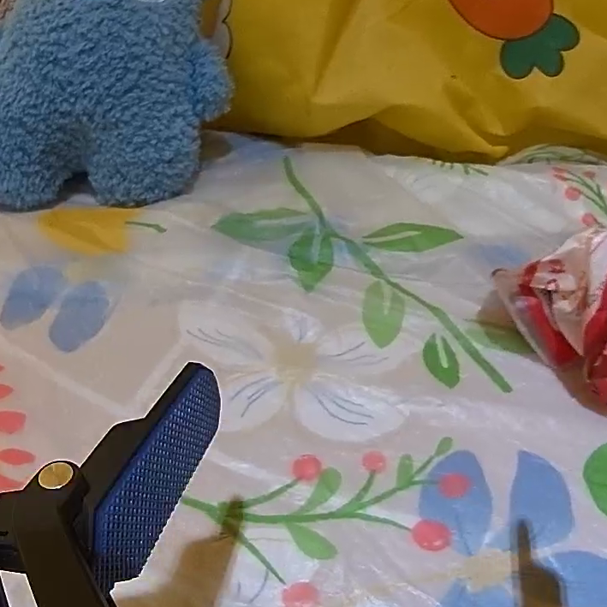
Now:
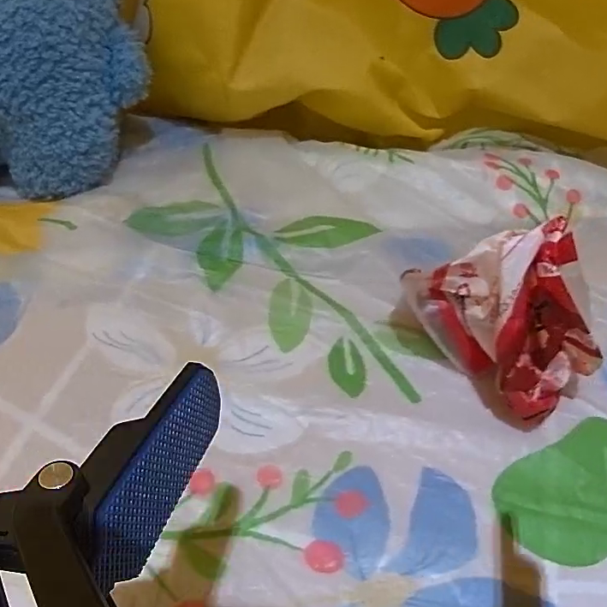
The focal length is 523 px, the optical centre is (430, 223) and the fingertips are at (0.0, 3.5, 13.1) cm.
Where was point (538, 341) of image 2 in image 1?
out of view
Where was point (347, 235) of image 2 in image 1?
[432, 241]
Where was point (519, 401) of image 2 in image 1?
[605, 388]
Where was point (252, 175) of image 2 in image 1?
[333, 185]
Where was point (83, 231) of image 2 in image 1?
[172, 234]
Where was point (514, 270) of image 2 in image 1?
[601, 264]
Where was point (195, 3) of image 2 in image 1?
[278, 21]
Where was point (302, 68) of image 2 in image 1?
[379, 84]
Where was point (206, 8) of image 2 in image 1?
[289, 26]
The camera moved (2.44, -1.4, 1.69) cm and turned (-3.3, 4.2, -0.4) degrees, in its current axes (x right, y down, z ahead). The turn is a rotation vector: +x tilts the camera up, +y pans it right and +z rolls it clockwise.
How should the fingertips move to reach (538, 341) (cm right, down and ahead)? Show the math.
In image 1: out of view, so can't triangulate
Estimated depth ~ 21.3 cm
Right of the camera ~ 4.6 cm
Down from the camera ~ 5.0 cm
From the fingertips = (right, down, depth) - fingertips = (4.6, 5.0, 21.3) - (0.0, 3.5, 13.1) = (4.6, 1.5, 8.2) cm
Is that point where the fingertips would close? no
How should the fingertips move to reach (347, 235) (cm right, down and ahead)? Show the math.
In image 1: (432, 241)
Lens distortion: small
Without the rotation = (432, 241) rotated by (3.3, -4.2, 0.4) degrees = (394, 211)
Parallax in x = 394 - 347 = 47 px
Pixels from centre = 394 - 430 = -36 px
Depth = (focal length * move right - pixels from centre * move ahead) / parallax = (523 * 2.44 - (-36) * 1.69) / 47 = (1276.12 - (-60.84)) / 47 = 1336.96 / 47 = 28.4 cm
Right of the camera = (x - centre x) * depth / focal length = (347 - 430) * 28.4 / 523 = -4.5 cm
Down from the camera = (y - centre y) * depth / focal length = (235 - 223) * 28.4 / 523 = 0.7 cm
From the fingertips = (right, down, depth) - fingertips = (-4.5, 0.7, 28.4) - (0.0, 3.5, 13.1) = (-4.5, -2.8, 15.3) cm
Is that point where the fingertips would close? no
